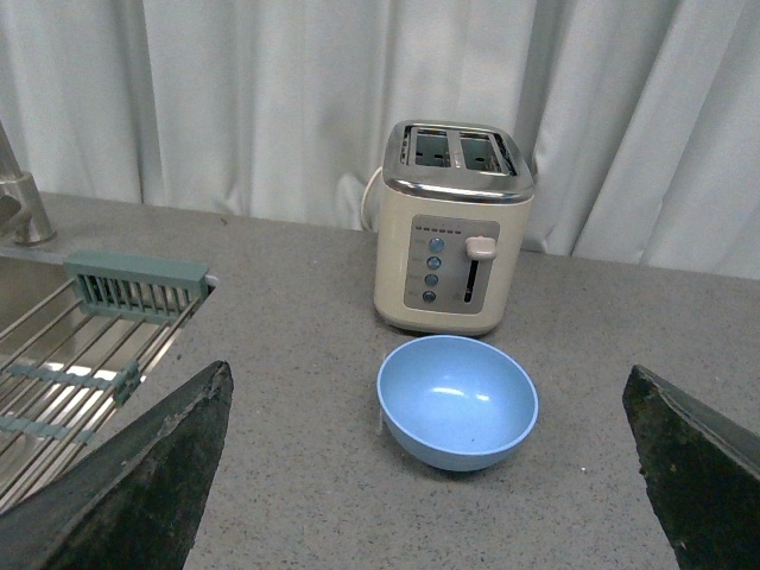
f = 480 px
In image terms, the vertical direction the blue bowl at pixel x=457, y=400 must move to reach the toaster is up.
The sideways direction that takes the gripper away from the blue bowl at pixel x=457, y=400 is left.
